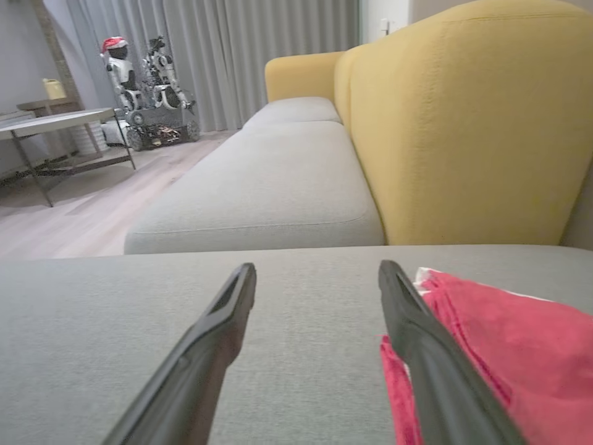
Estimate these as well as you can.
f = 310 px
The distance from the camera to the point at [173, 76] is 3.18 m.
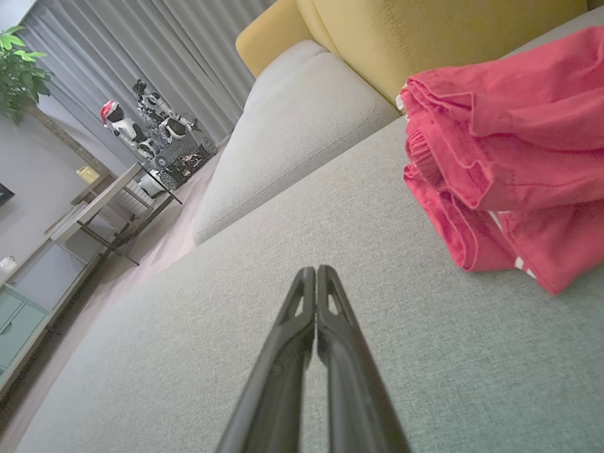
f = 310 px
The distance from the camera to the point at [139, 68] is 3.49 m.
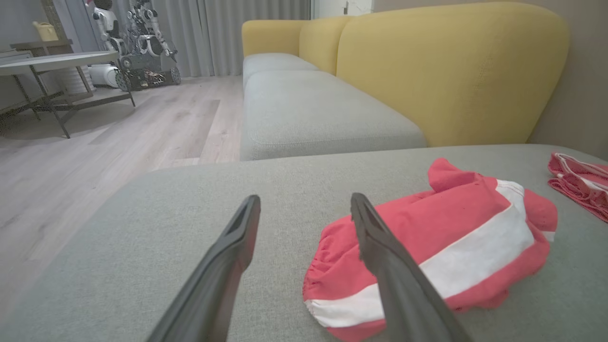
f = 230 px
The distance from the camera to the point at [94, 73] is 2.60 m.
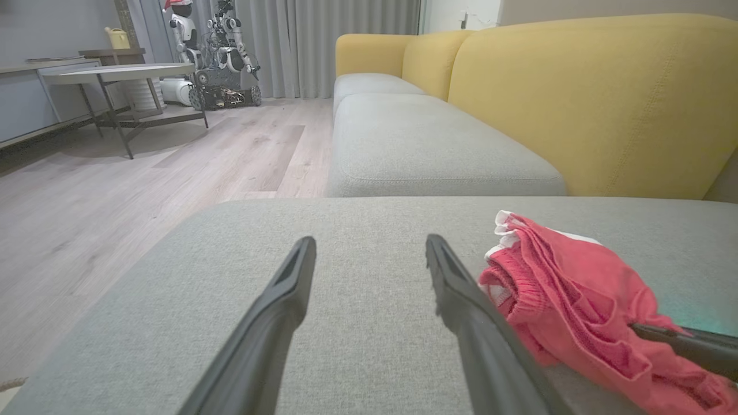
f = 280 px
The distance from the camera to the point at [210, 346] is 0.22 m.
